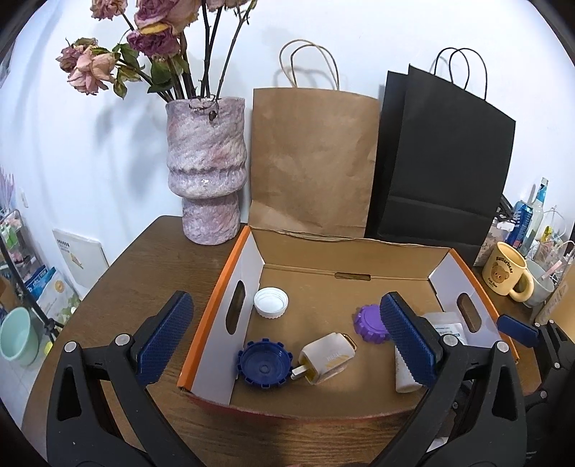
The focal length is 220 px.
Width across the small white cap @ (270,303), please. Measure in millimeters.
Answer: about 41 mm
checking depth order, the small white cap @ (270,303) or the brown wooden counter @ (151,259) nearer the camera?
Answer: the small white cap
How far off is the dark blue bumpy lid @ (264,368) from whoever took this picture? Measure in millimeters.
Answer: about 185 mm
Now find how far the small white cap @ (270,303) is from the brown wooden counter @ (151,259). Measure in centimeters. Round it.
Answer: about 22 cm
